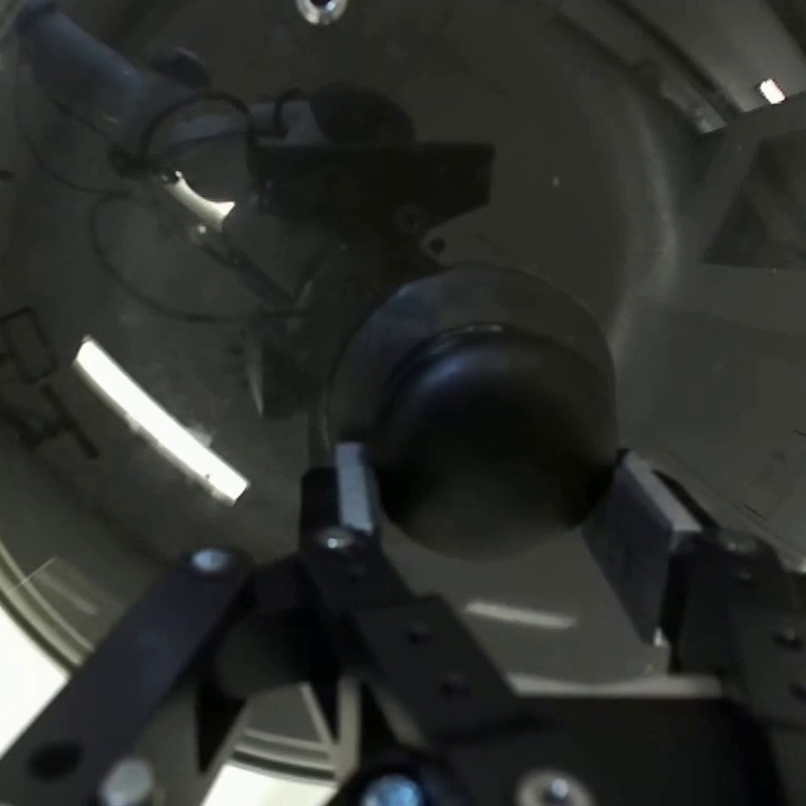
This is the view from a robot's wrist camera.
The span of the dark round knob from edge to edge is 1.8 in.
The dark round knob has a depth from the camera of 5.8 in.
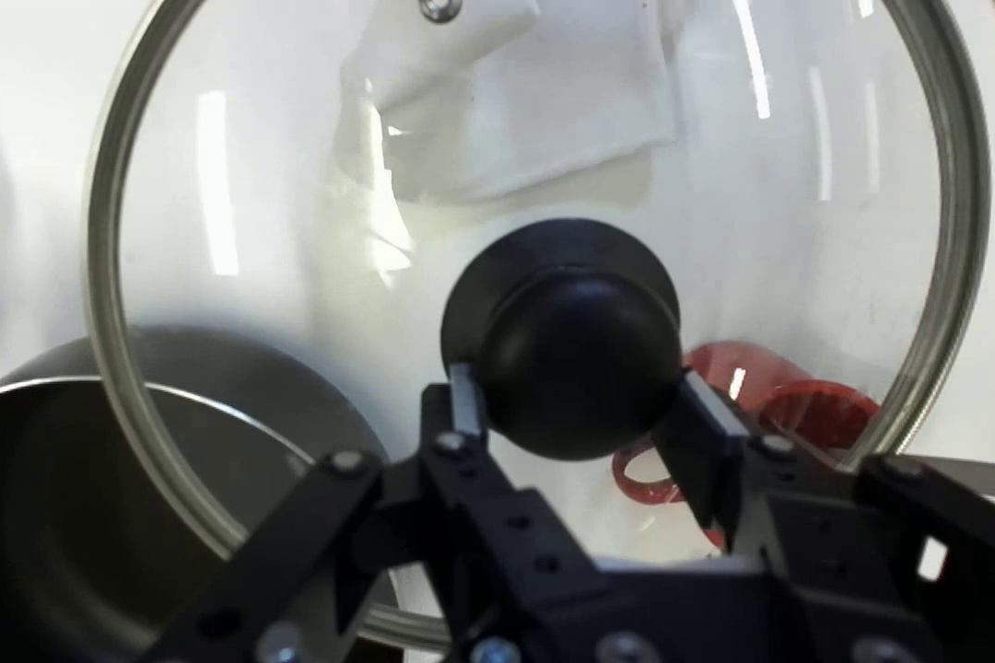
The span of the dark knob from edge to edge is 2.0 in.
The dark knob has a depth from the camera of 5.5 in.
